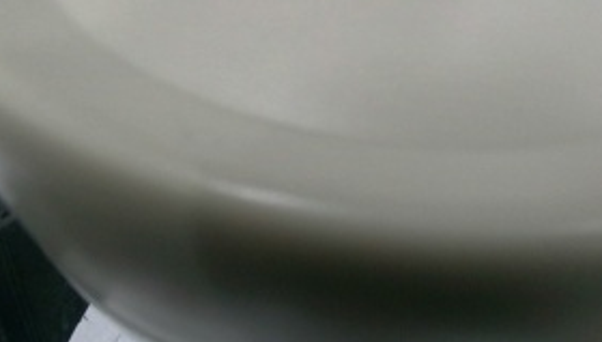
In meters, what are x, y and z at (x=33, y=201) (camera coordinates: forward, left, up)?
(0.076, 0.044, -0.005)

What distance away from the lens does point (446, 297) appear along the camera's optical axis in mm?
63

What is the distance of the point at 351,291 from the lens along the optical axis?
6.3cm

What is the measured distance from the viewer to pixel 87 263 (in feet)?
0.248

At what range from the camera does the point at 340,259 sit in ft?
0.202

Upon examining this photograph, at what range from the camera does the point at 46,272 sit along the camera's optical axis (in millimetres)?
77

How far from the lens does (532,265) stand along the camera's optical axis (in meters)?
0.065

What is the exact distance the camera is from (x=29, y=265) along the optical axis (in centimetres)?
7.4

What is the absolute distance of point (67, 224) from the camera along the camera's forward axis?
0.242ft

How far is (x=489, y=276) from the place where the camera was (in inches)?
2.51
